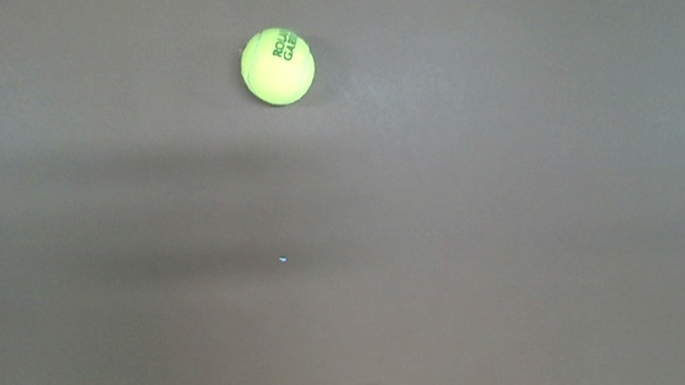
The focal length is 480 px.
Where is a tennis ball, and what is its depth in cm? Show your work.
Pixel: (277, 66)
Opposite edges: (250, 39), (304, 93)
Size in pixels = √((304 - 250)² + (93 - 39)²) = 76 px
Actual size ≈ 6.7 cm
Distance = focal length · actual size / size in pixels = 480 · 6.7 / 76 = 42.3 cm
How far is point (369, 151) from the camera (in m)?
0.513
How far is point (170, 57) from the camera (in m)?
0.470
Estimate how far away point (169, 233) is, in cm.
51.1
